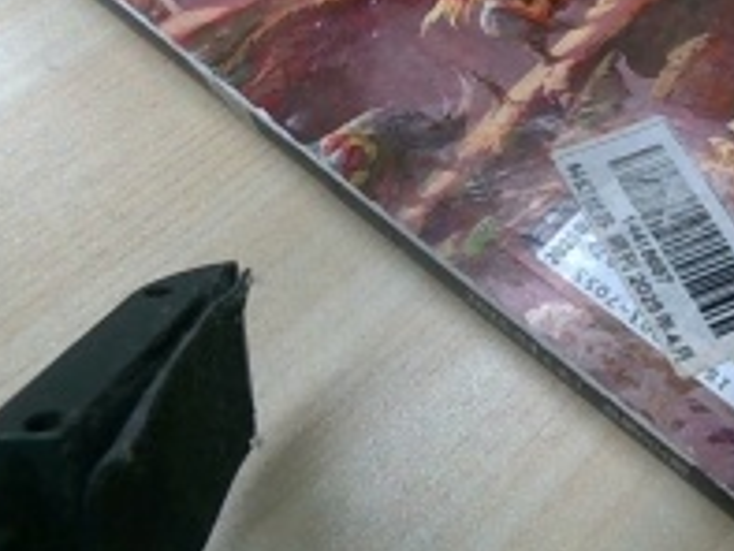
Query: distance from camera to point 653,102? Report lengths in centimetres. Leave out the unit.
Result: 12.3
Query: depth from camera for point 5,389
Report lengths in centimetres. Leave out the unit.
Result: 12.4
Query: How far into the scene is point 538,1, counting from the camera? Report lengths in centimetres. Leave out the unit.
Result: 13.8
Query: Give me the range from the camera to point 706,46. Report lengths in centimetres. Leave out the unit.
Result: 12.7
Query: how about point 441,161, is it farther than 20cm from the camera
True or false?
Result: false
